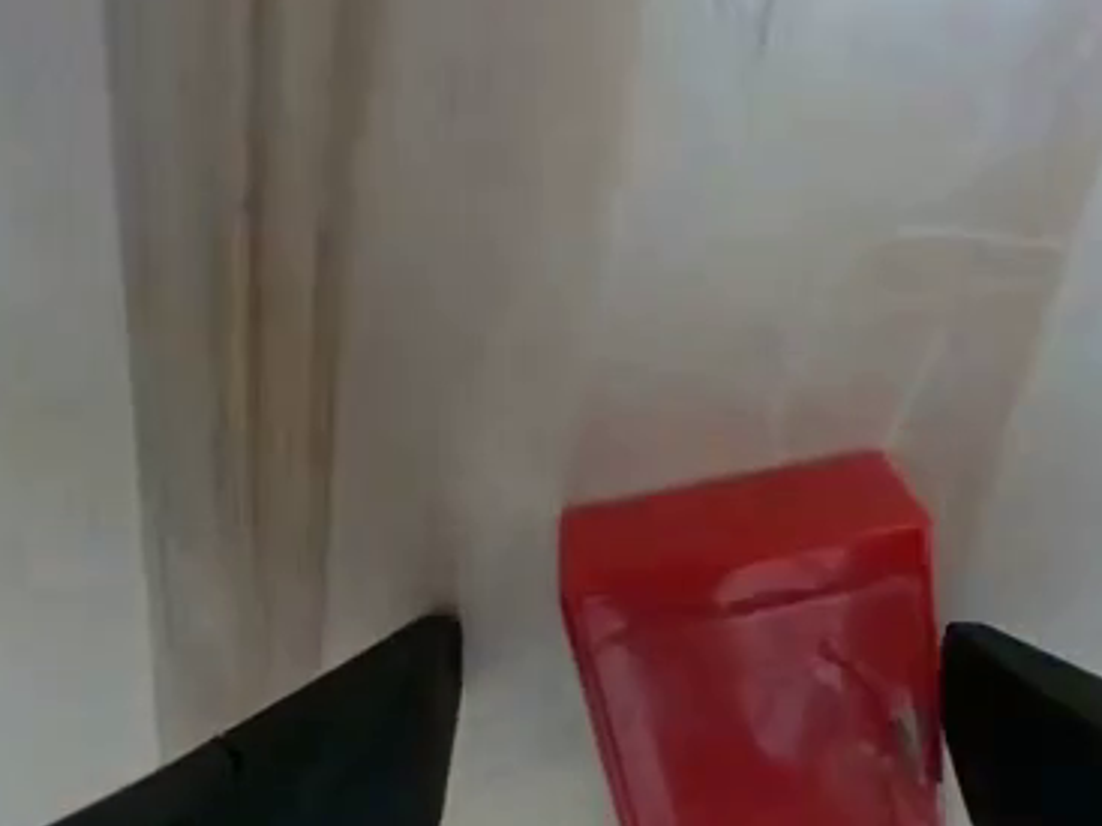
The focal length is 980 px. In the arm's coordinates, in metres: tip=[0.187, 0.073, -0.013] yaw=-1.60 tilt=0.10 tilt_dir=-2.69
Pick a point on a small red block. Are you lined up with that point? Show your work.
Small red block: at (761, 716)
Spot straight below the gripper: (705, 662)
Gap right in the image ~ 0.005 m
Gap up in the image ~ -0.001 m
Image right, in the arm's axes = (cos(yaw), sin(yaw)) = (cos(-1.60), sin(-1.60)) = (-0.029, -1.000)
Image up, in the arm's axes = (-sin(yaw), cos(yaw)) = (1.000, -0.029)
Move = gap right * image right + gap up * image up = 0.005 * (-0.029, -1.000) + (-0.001) * (1.000, -0.029) = (-0.001, -0.005) m
Goal = tip + move = (0.187, 0.073) + (-0.001, -0.005) = (0.186, 0.068) m
Distance to move = sqrt((-0.001)**2 + (-0.005)**2) = 0.005 m
Lined up (within 0.02 m)? 0.005 < 0.02, so yes
